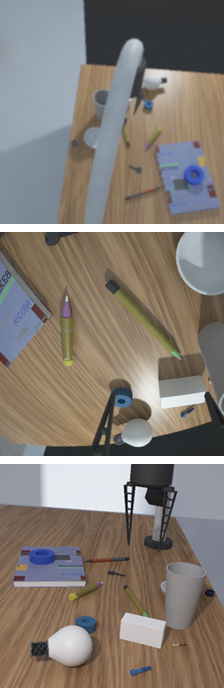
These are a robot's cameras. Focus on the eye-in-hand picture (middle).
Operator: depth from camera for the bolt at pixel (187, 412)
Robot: 0.281 metres
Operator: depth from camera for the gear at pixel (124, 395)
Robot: 0.254 metres
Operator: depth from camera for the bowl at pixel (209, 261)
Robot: 0.146 metres
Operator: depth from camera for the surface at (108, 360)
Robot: 0.242 metres
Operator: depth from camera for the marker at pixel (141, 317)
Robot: 0.189 metres
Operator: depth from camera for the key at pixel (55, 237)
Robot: 0.158 metres
